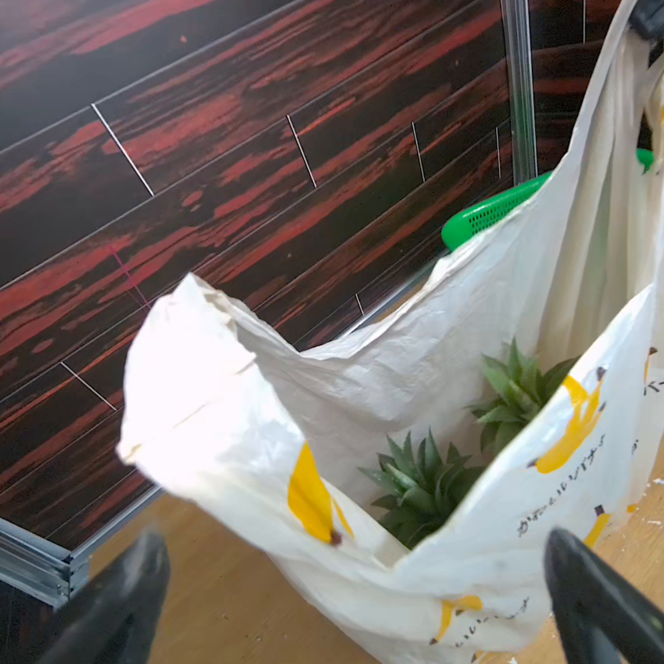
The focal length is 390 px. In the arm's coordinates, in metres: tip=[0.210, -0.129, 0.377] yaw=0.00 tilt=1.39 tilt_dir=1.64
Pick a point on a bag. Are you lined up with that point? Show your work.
Bag: pixel (601, 216)
Spot straight below the gripper: below the image
Offset right in the image ≈ 0.142 m
Offset up in the image ≈ 0.176 m
Image right, in the arm's axes = (cos(yaw), sin(yaw)) = (cos(0.00), sin(0.00)) = (1.000, 0.000)
Image up, in the arm's axes = (-sin(yaw), cos(yaw)) = (0.000, 1.000)
Move = offset right × image right + offset up × image up = 0.142 × (1.000, 0.000) + 0.176 × (0.000, 1.000) = (0.142, 0.176) m
Target = tip + move = (0.210, -0.129) + (0.142, 0.176) = (0.352, 0.047) m
Distance to move = √(0.142² + 0.176²) = 0.226 m
Lined up (within 0.02 m)? 0.226 ≥ 0.02, so no
